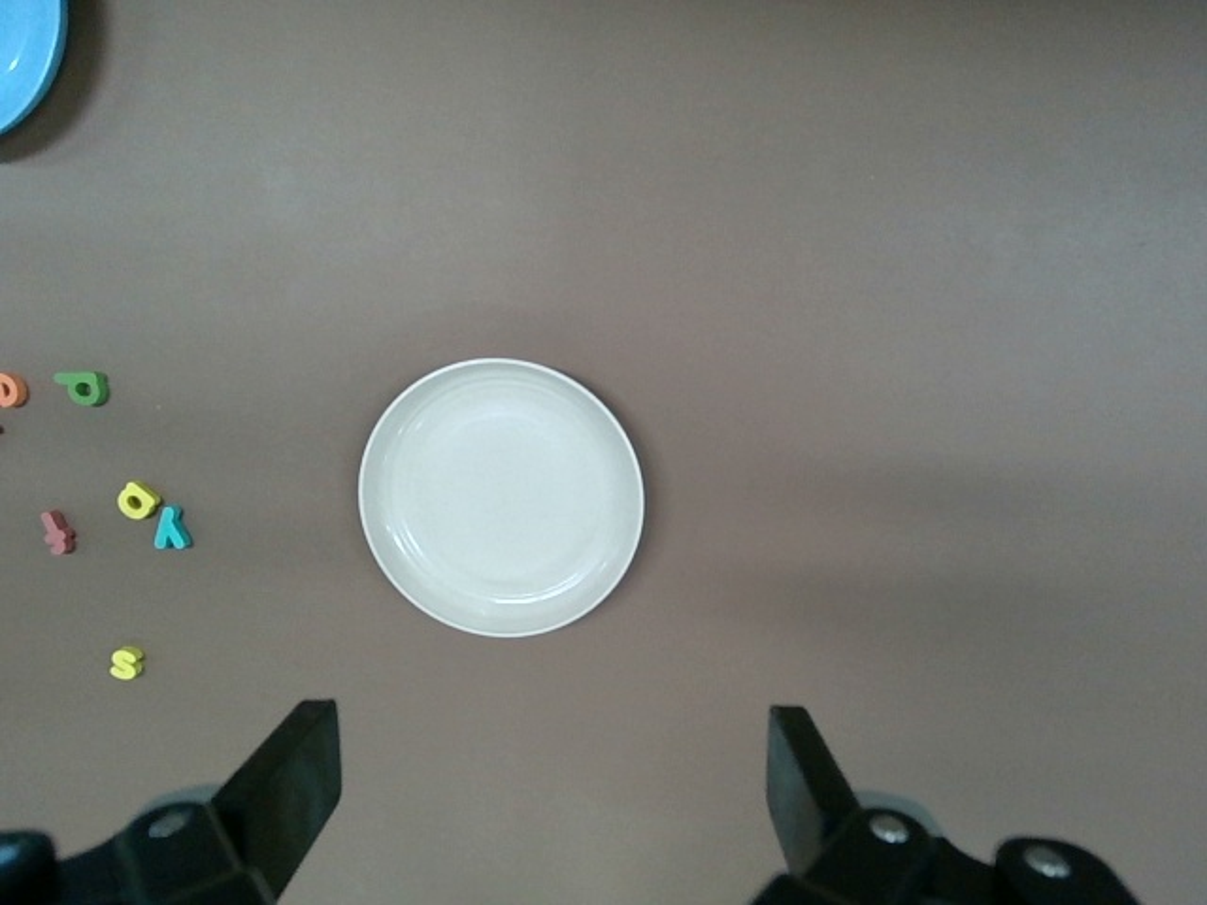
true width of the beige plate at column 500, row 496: 20cm
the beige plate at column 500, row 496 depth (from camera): 52cm
